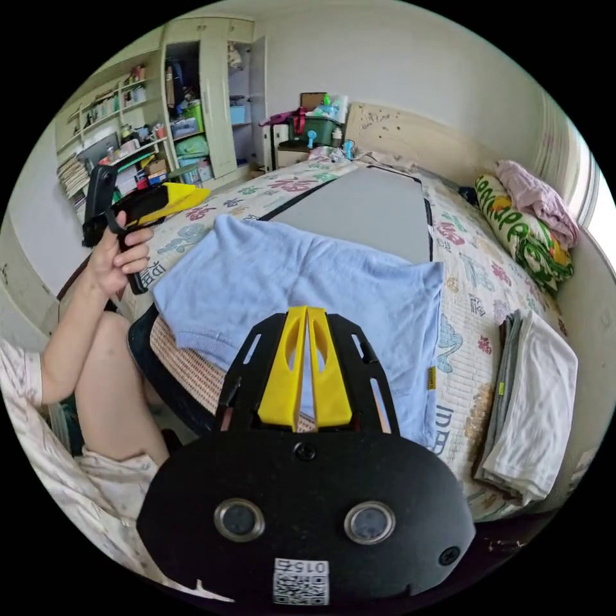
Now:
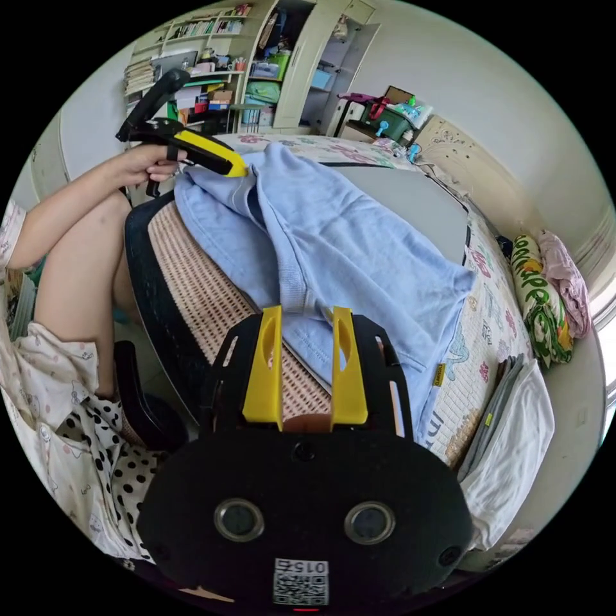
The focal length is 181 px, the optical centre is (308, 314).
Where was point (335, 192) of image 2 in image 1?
[288, 251]
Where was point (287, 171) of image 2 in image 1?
[240, 246]
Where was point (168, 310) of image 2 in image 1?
[200, 414]
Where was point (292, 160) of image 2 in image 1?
[241, 230]
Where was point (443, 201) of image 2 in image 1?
[392, 188]
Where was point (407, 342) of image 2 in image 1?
[391, 367]
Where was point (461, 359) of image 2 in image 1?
[455, 347]
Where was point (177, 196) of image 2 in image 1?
[162, 312]
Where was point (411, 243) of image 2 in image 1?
[371, 268]
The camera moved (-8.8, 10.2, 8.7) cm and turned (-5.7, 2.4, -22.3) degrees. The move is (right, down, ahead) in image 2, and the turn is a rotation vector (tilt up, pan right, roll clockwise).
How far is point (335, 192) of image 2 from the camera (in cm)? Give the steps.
In image 1: (288, 251)
Lens distortion: too large to triangulate
Estimated depth ≈ 54.2 cm
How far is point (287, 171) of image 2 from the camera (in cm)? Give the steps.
In image 1: (240, 246)
Lens distortion: too large to triangulate
Estimated depth ≈ 55.4 cm
